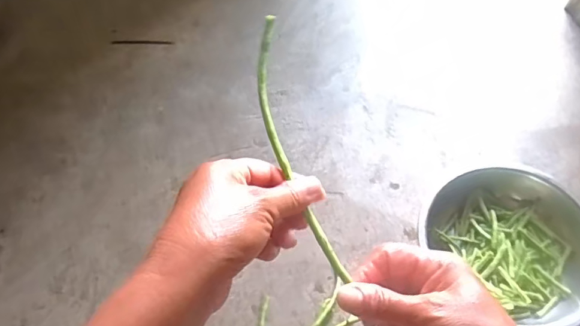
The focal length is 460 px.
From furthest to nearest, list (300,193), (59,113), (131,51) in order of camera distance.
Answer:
(131,51) → (59,113) → (300,193)

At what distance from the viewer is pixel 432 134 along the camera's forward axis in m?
0.873

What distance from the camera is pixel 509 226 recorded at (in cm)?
74.7

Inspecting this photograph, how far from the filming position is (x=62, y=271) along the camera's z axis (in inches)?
30.46

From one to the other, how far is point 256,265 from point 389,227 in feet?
0.748

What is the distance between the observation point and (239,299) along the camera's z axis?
2.343 feet

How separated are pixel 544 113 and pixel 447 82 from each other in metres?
0.194

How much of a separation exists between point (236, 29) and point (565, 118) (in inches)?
28.00

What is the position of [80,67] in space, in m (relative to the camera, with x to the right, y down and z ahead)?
(-0.464, -0.211, 1.020)

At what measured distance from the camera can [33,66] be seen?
1032mm

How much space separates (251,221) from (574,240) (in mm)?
661

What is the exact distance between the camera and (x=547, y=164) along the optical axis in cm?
81.6

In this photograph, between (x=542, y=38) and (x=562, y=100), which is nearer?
(x=562, y=100)

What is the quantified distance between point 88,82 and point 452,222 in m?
0.786

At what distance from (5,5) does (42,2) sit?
0.094 m

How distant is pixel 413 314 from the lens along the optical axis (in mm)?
284

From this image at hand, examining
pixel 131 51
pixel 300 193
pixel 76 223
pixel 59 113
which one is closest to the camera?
pixel 300 193

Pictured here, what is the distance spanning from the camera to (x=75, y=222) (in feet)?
2.689

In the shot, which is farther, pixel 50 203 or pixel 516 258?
pixel 50 203

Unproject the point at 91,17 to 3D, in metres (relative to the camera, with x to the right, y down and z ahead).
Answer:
(-0.490, -0.362, 1.139)

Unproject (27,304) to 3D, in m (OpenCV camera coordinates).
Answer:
(-0.423, 0.229, 0.747)

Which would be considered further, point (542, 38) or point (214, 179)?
point (542, 38)

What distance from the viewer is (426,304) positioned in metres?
0.285
